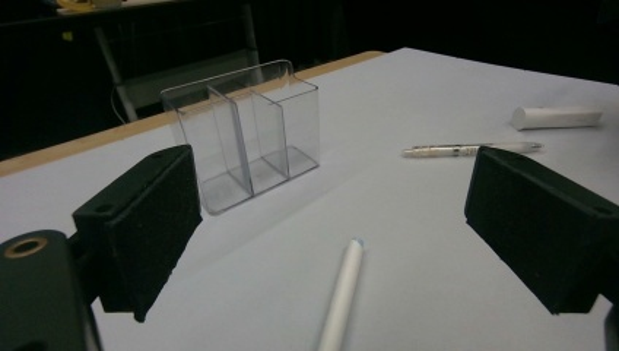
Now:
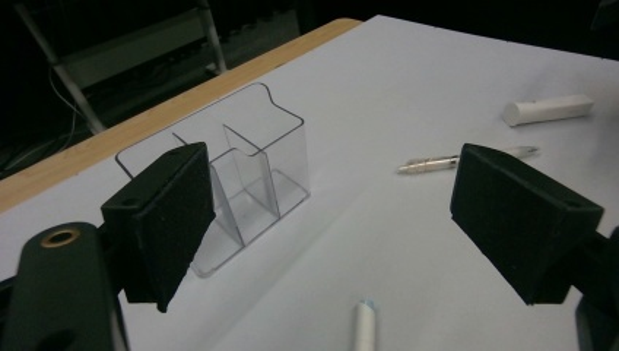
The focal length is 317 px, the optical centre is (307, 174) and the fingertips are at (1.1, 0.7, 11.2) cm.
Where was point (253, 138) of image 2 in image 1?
[270, 95]
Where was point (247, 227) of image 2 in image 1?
[259, 182]
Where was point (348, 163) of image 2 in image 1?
[358, 146]
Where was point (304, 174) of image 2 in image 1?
[316, 150]
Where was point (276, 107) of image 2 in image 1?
[294, 78]
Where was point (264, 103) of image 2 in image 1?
[285, 75]
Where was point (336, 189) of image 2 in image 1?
[344, 164]
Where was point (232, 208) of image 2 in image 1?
[249, 166]
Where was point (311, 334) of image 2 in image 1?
[302, 263]
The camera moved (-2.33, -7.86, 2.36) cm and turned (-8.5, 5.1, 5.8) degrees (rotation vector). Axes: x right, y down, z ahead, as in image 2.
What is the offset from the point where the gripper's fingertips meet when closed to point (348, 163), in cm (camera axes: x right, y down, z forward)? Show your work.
In image 1: (358, 146)
Lens distortion: small
With the camera's turn undone = (358, 146) rotated by (8.5, -5.1, -5.8) degrees = (325, 94)
Parallax in y = 94 - 163 = -69 px
Pixels from centre = 94 - 174 = -80 px
Depth = (focal length · move down - pixels from centre · move ahead) / parallax = (317 · (-7.86) - (-80) · 2.36) / (-69) = (-2491.62 - (-188.8)) / (-69) = -2302.82 / (-69) = 33.4 cm
Right of the camera = (x - centre x) · depth / focal length = (348 - 307) · 33.4 / 317 = 4.3 cm
Down from the camera = (y - centre y) · depth / focal length = (163 - 174) · 33.4 / 317 = -1.2 cm
Offset = (right, down, depth) - fingertips = (4.3, -1.2, 33.4) - (1.1, 0.7, 11.2) = (3.2, -1.9, 22.2) cm
Is that point where the fingertips would close? no
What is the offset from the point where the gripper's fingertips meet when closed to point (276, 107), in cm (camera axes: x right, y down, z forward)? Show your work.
In image 1: (294, 78)
Lens distortion: small
With the camera's turn undone = (294, 78) rotated by (8.5, -5.1, -5.8) degrees = (251, 26)
Parallax in y = 26 - 107 = -81 px
Pixels from centre = 26 - 174 = -148 px
Depth = (focal length · move down - pixels from centre · move ahead) / parallax = (317 · (-7.86) - (-148) · 2.36) / (-81) = (-2491.62 - (-349.28)) / (-81) = -2142.34 / (-81) = 26.4 cm
Right of the camera = (x - centre x) · depth / focal length = (276 - 307) · 26.4 / 317 = -2.6 cm
Down from the camera = (y - centre y) · depth / focal length = (107 - 174) · 26.4 / 317 = -5.6 cm
Offset = (right, down, depth) - fingertips = (-2.6, -5.6, 26.4) - (1.1, 0.7, 11.2) = (-3.7, -6.3, 15.2) cm
Is that point where the fingertips would close? no
